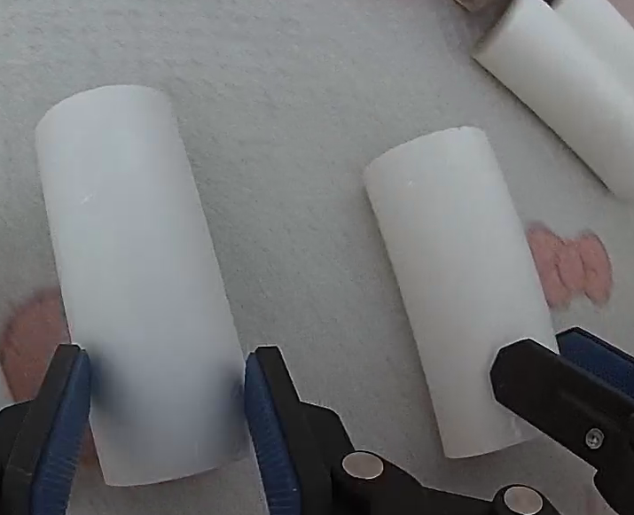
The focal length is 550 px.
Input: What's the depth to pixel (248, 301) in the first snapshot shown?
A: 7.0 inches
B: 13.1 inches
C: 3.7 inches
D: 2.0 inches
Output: A
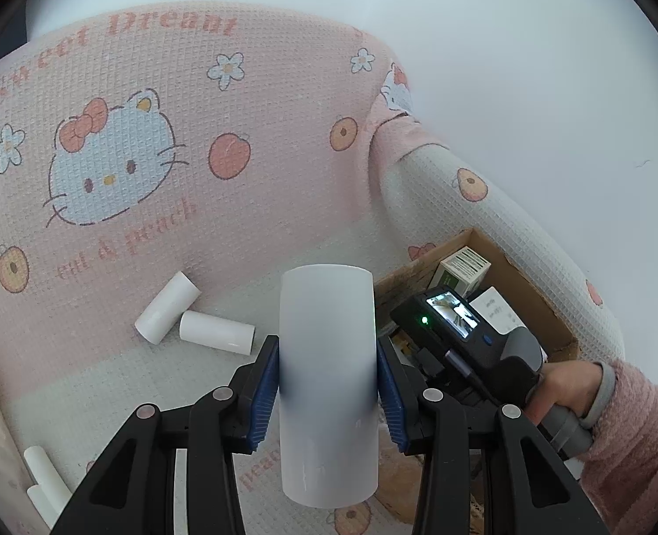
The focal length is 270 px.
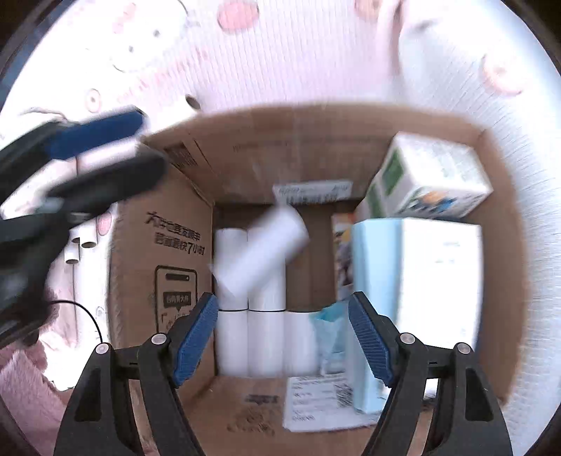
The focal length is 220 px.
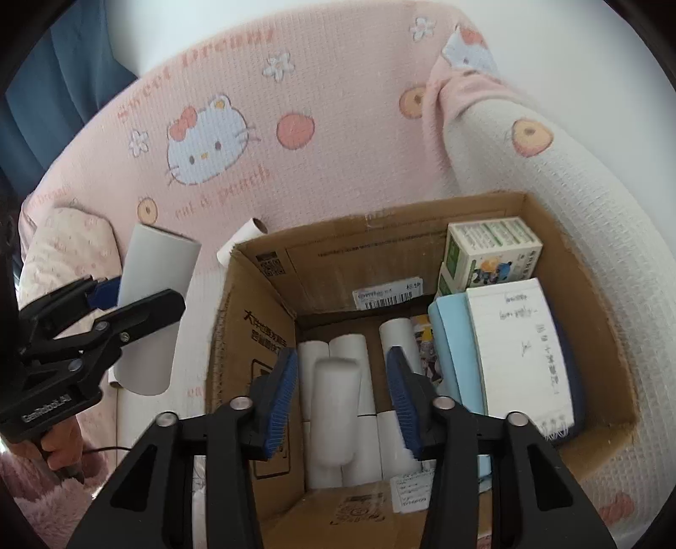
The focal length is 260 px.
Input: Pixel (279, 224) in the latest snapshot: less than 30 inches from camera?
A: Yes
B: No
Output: A
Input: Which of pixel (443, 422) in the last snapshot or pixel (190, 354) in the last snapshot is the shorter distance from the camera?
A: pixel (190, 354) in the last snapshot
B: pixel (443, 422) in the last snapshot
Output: B
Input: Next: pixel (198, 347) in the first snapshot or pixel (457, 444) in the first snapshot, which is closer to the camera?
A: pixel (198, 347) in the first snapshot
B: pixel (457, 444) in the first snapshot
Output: A
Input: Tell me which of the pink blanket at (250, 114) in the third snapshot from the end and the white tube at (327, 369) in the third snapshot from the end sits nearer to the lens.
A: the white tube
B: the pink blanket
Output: A
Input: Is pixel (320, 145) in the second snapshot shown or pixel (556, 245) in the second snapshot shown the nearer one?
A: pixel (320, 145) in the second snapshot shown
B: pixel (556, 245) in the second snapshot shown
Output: B
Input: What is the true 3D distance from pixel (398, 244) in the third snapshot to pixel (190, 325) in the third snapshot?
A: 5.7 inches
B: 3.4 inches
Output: A
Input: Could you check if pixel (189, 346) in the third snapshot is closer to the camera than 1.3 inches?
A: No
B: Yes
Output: A
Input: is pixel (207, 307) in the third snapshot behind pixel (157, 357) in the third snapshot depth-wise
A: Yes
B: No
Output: A
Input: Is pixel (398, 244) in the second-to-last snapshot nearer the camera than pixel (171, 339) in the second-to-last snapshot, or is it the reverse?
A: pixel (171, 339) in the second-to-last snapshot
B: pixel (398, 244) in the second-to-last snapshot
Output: A
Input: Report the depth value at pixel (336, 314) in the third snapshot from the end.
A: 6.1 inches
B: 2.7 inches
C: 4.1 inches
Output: C
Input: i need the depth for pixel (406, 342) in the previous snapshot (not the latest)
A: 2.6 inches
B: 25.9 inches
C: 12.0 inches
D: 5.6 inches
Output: A
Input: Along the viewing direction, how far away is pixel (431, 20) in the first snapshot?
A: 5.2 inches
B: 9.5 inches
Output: B
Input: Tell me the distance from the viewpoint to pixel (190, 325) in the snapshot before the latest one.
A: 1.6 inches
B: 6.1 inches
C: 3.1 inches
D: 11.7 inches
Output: C
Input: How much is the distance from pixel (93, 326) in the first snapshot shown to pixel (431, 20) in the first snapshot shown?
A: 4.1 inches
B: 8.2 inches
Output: B
